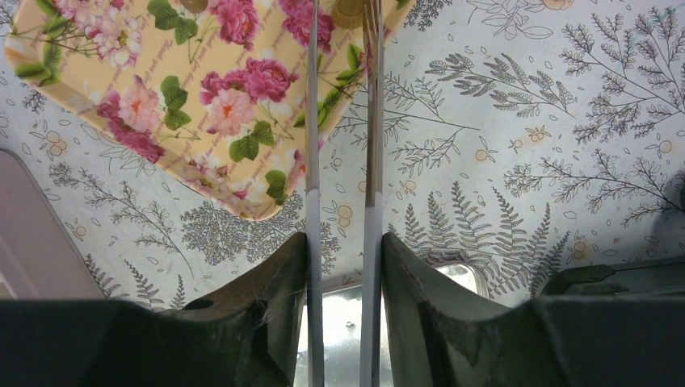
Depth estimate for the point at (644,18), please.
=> 24.0 cm
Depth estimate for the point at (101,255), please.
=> 26.8 cm
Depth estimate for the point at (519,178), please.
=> 25.7 cm
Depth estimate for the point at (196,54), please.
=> 24.0 cm
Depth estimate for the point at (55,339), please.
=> 3.2 cm
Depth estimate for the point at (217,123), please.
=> 24.8 cm
